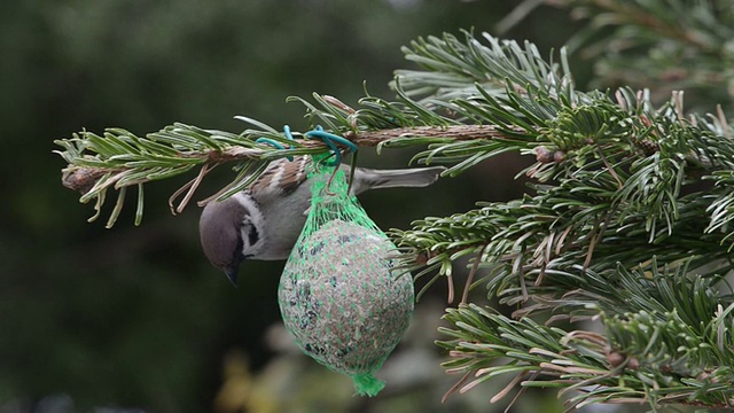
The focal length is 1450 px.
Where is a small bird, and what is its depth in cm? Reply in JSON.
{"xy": [281, 211], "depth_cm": 79.1}
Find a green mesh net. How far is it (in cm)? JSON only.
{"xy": [344, 286], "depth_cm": 64.6}
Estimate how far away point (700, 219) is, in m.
0.55
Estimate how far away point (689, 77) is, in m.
0.71
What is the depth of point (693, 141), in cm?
54.6
